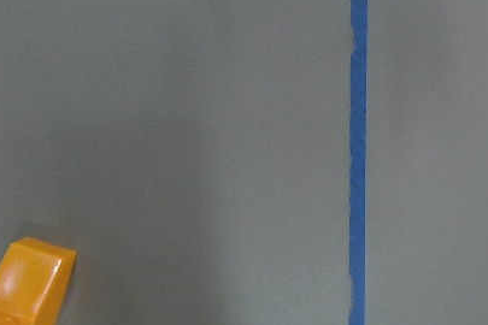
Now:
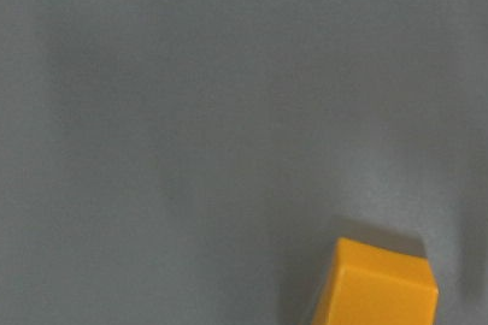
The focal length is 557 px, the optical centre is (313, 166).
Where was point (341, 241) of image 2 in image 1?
[25, 237]
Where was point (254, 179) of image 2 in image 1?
out of view
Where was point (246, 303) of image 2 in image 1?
out of view
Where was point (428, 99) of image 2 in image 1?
[69, 160]
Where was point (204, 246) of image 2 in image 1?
out of view
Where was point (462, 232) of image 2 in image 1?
[91, 234]
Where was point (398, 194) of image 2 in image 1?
[55, 211]
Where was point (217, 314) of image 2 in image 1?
out of view
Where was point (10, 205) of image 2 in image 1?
out of view
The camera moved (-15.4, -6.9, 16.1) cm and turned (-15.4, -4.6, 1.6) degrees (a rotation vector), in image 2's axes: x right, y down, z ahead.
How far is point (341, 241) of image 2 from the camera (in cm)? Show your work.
In image 1: (25, 237)
Lens distortion: small
Without the rotation = (25, 237) rotated by (15.4, 4.6, -1.6) degrees = (80, 94)
Shift in x = 80 - 341 = -261 px
Pixels from centre = 80 - 313 = -233 px
Depth = (focal length * move right - pixels from centre * move ahead) / shift = (557 * (-15.4) - (-233) * 16.1) / (-261) = (-8577.8 - (-3751.3)) / (-261) = -4826.5 / (-261) = 18.5 cm
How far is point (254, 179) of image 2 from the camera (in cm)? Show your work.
In image 1: out of view, so can't triangulate
Estimated depth: about 17.7 cm
